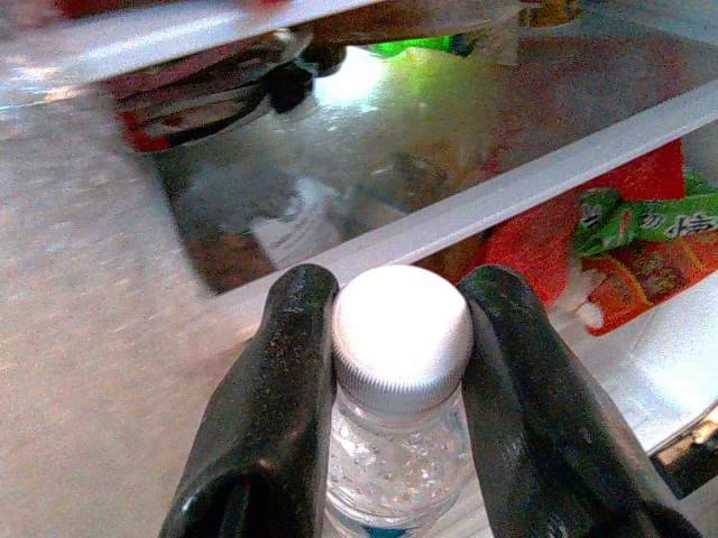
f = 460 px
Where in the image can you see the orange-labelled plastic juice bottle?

not in this picture

